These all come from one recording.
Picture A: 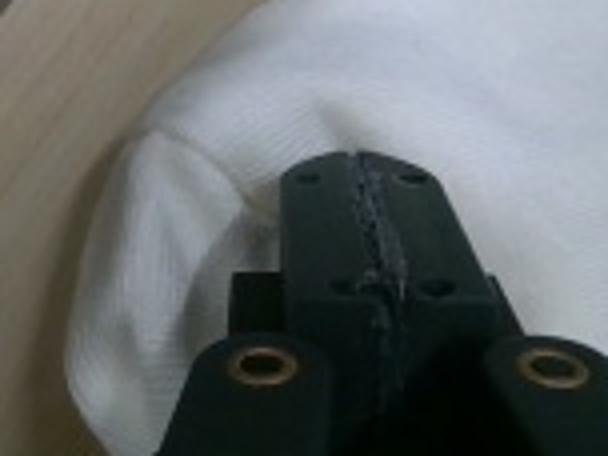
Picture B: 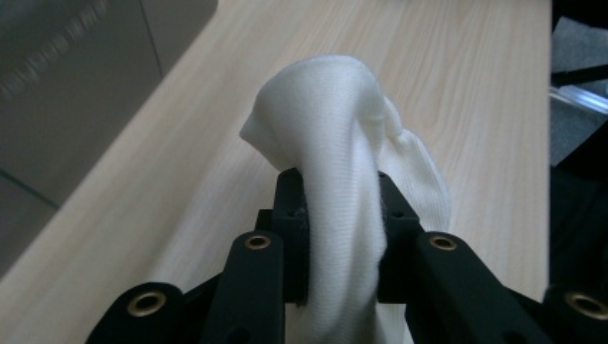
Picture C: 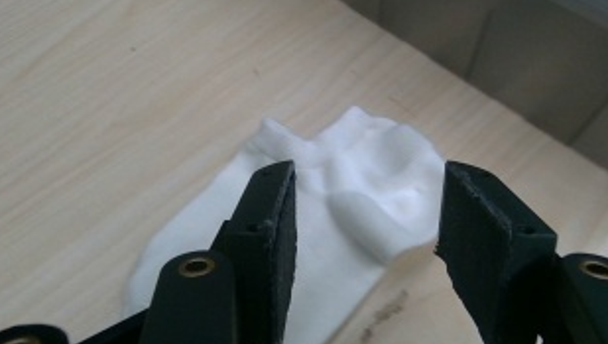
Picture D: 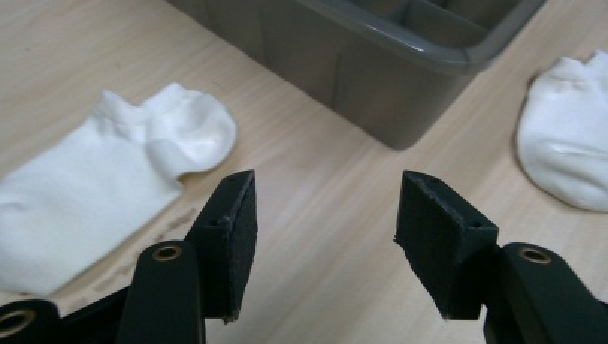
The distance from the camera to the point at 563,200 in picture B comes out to 10.7 inches.
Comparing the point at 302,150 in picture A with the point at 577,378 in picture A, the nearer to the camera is the point at 577,378 in picture A.
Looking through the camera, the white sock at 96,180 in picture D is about 7.1 inches away.
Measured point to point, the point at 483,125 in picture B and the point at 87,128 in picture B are 7.7 inches apart.
